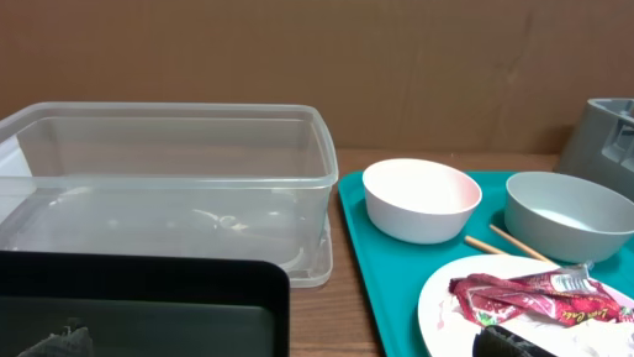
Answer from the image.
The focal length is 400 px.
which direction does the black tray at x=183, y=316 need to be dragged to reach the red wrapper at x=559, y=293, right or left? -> right
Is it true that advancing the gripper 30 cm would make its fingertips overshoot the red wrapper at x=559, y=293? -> yes
